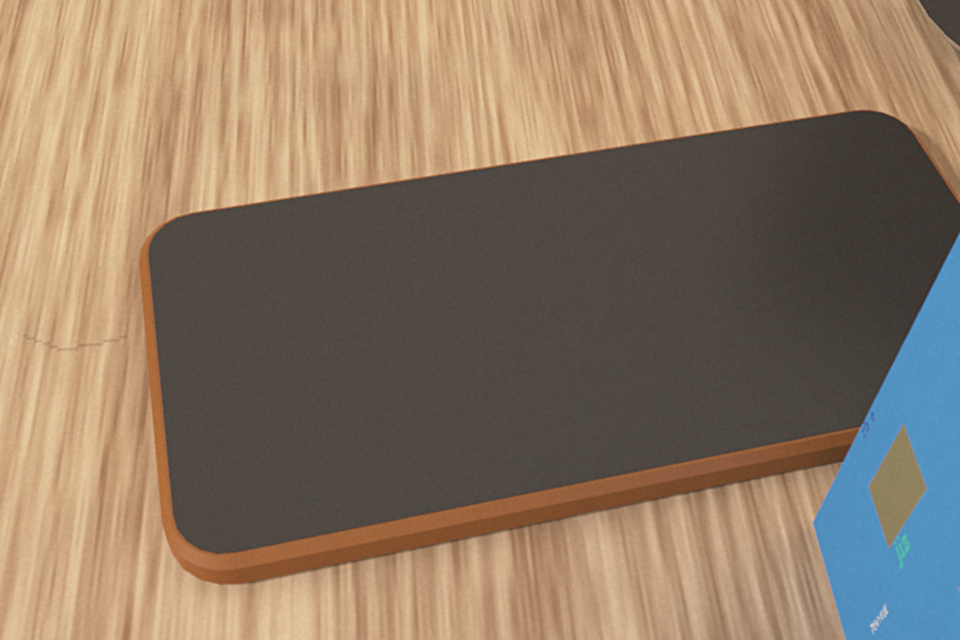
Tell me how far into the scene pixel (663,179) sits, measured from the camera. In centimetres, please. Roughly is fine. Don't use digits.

Twenty-three centimetres

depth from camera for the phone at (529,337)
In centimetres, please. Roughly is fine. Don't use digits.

Twenty-one centimetres

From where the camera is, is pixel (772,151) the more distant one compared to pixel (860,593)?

Yes

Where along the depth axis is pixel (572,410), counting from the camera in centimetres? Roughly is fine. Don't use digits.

Twenty centimetres

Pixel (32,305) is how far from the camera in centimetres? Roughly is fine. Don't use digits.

Twenty-two centimetres

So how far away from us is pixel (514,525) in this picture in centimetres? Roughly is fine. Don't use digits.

Nineteen centimetres

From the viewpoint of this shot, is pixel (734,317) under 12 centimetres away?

No

